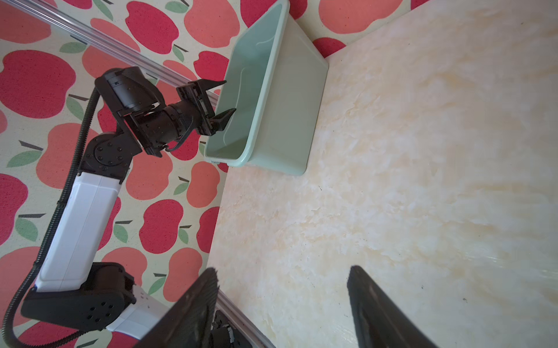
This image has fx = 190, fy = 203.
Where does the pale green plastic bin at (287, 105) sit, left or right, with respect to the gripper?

right

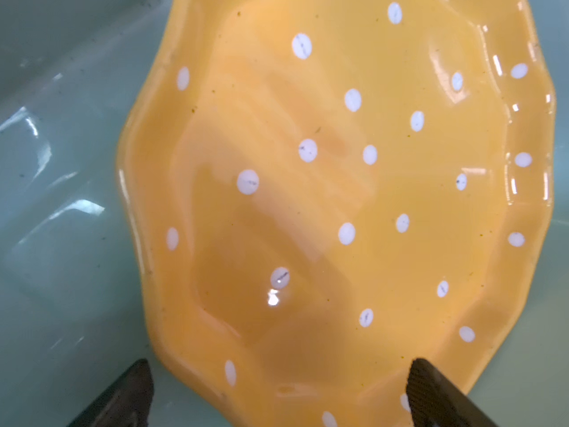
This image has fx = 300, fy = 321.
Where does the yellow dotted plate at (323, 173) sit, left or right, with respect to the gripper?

right

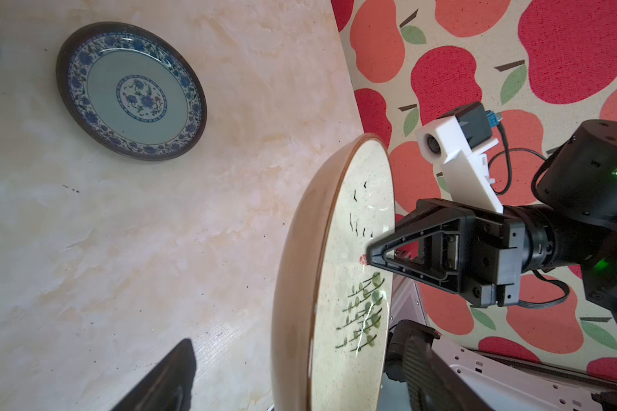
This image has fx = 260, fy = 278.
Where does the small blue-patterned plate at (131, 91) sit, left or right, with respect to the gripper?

left

